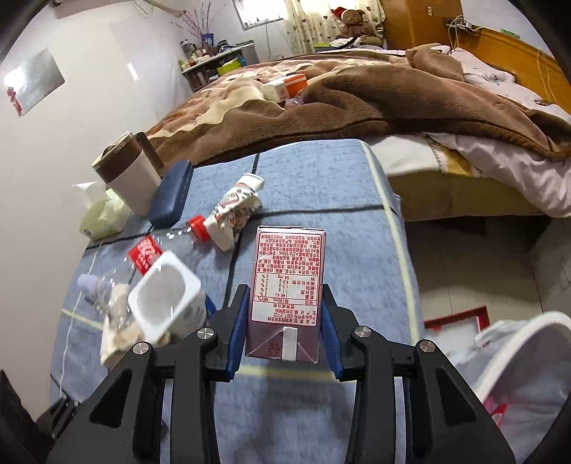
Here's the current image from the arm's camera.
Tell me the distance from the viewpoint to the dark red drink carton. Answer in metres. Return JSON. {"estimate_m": 0.106}
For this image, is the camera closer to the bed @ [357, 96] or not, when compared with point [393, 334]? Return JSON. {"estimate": false}
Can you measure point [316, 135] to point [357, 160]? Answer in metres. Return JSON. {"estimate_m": 0.233}
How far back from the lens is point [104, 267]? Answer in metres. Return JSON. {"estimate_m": 0.287}
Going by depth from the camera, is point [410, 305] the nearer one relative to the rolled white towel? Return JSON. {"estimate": null}
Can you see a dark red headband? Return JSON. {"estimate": false}
